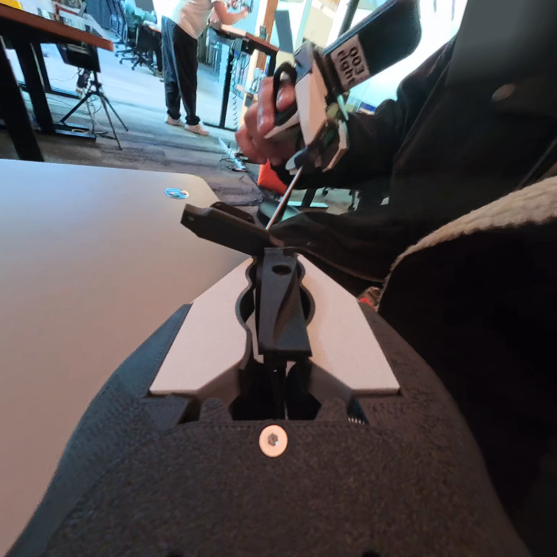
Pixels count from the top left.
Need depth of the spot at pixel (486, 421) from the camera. 23.2 cm
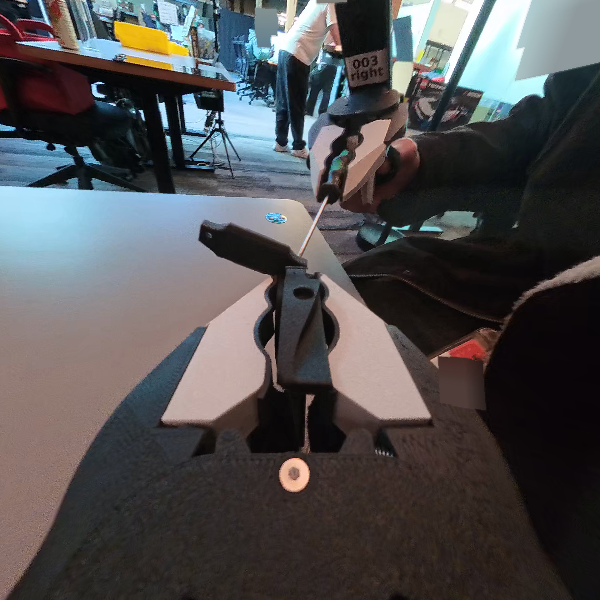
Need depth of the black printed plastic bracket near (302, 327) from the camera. 9.1 cm
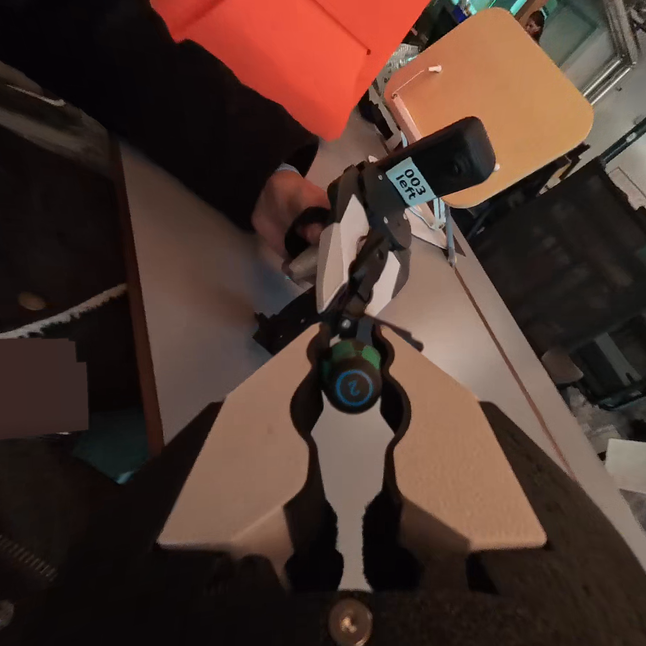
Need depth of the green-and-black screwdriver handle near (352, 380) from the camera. 10.3 cm
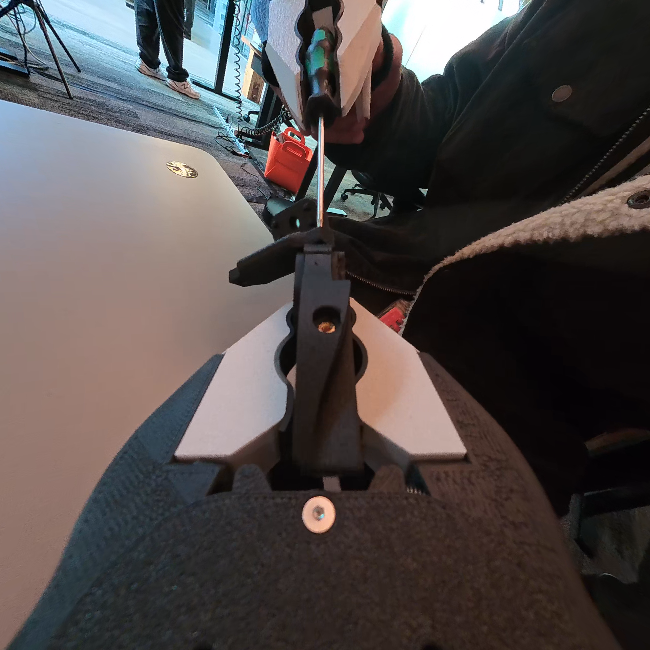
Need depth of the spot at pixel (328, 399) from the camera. 7.2 cm
